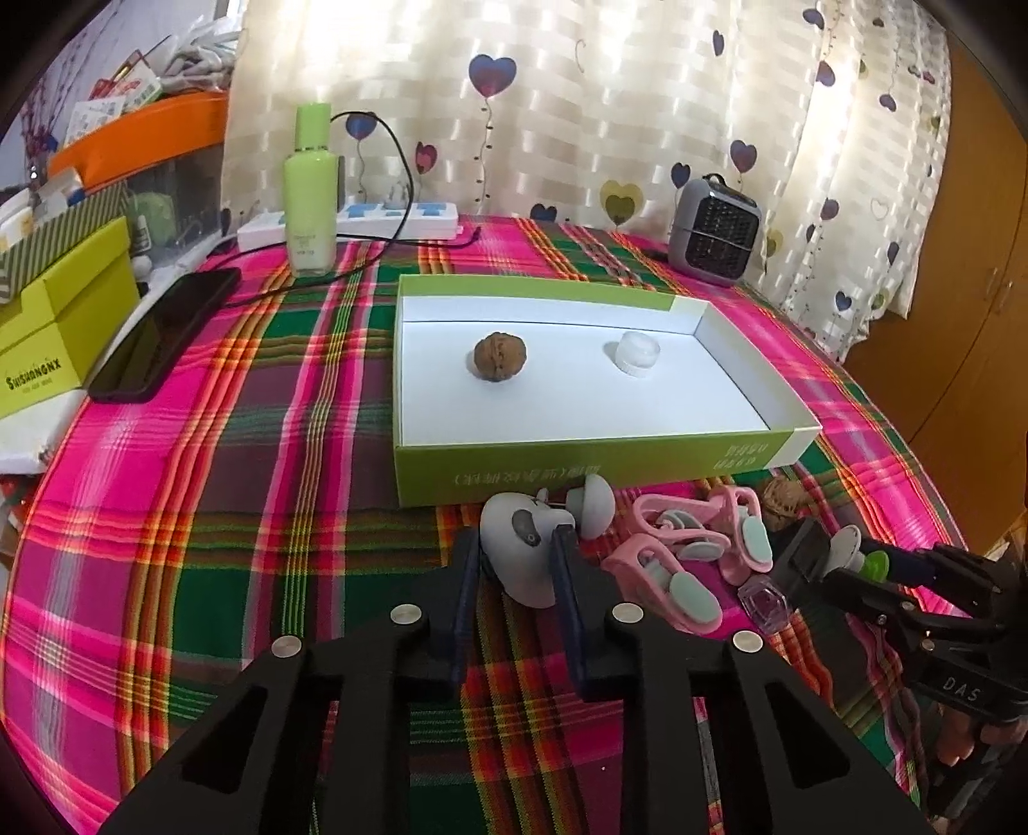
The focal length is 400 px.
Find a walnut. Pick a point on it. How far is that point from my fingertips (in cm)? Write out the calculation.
Where the fingertips would meet: at (512, 540), depth: about 13.1 cm
Walnut: at (499, 356), depth: about 20.2 cm
Forward = object depth - fingertip depth = 20.2 - 13.1 = 7.1 cm
Right of the fingertips: about -0.7 cm
Down from the fingertips: about -7.6 cm
Total distance = sqrt(forward^2 + right^2 + down^2) = sqrt(7.1^2 + (-0.7)^2 + (-7.6)^2) = 10.4 cm
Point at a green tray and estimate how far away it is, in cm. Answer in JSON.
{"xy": [579, 465], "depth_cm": 15.6}
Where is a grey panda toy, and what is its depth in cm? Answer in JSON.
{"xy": [518, 555], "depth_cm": 11.5}
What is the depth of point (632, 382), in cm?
24.0
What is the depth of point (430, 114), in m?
0.387
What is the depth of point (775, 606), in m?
0.126
